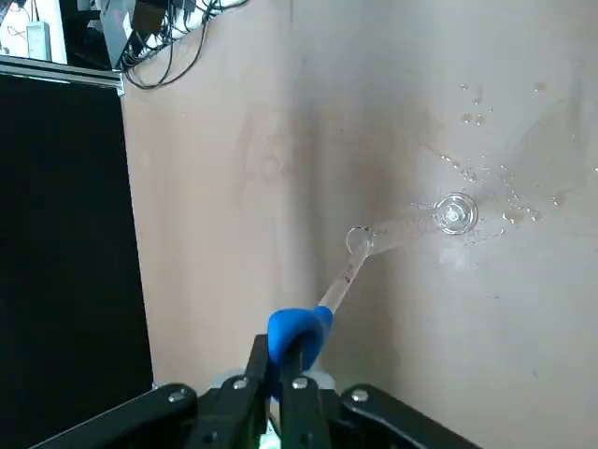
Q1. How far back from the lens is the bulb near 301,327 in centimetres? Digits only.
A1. 14.1

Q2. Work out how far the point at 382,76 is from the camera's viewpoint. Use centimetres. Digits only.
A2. 55.7

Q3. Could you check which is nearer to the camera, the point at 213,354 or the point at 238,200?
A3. point at 238,200

